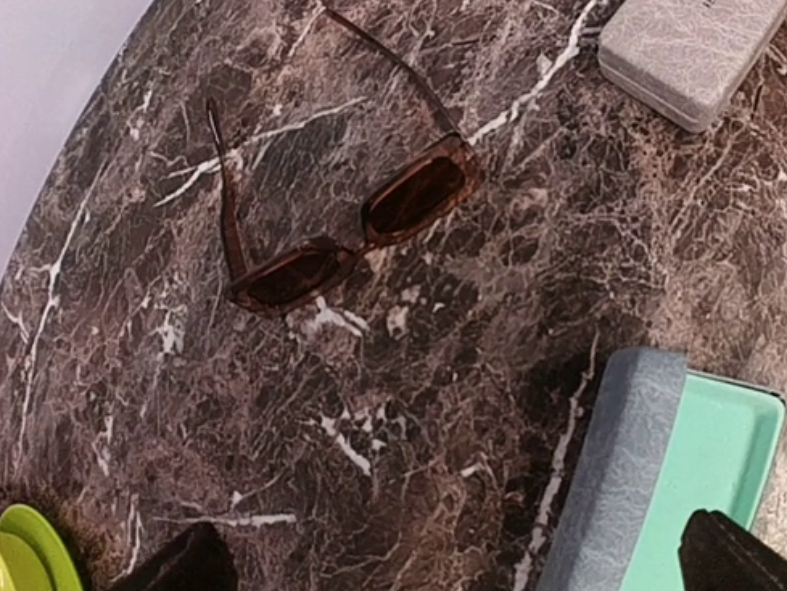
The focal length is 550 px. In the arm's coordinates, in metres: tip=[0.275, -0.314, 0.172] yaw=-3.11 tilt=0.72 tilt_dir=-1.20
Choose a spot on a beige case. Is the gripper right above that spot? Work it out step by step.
Beige case: pixel (679, 44)
Spot straight below the gripper: (556, 464)
Error right in the picture: about 0.075 m
Error up in the picture: about 0.182 m
Picture right, in the arm's axes = (cos(yaw), sin(yaw)) = (cos(-3.11), sin(-3.11)) = (-1.000, -0.032)
Picture up, in the arm's axes = (-sin(yaw), cos(yaw)) = (0.032, -1.000)
Move = error right * picture right + error up * picture up = 0.075 * (-1.000, -0.032) + 0.182 * (0.032, -1.000) = (-0.069, -0.184) m
New position = tip + move = (0.275, -0.314) + (-0.069, -0.184) = (0.206, -0.498) m
Length of the move = sqrt((-0.069)^2 + (-0.184)^2) = 0.197 m
Lined up (within 0.02 m)? 0.197 >= 0.02, so no
